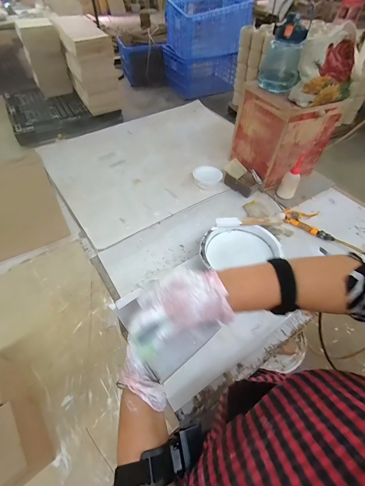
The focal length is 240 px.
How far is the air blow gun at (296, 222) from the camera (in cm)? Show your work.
Edge pixels: (283, 213), (335, 238)
Real size parallel to the image plane ~ 20.1 cm
Apparent size = sqrt((335 - 283)**2 + (238 - 213)**2) = 58 px
Depth = focal length * real size / apparent size = 240 * 20.1 / 58 = 83.2 cm
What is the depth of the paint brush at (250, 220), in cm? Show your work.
Edge pixels: (215, 224), (284, 218)
Real size parallel to the image plane ~ 20.7 cm
Apparent size = sqrt((284 - 215)**2 + (224 - 218)**2) = 69 px
Depth = focal length * real size / apparent size = 240 * 20.7 / 69 = 72.0 cm
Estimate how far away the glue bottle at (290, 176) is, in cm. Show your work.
Edge pixels: (303, 154), (281, 198)
Real size parallel to the image plane ~ 18.2 cm
Apparent size = sqrt((303 - 281)**2 + (198 - 154)**2) = 49 px
Depth = focal length * real size / apparent size = 240 * 18.2 / 49 = 89.1 cm
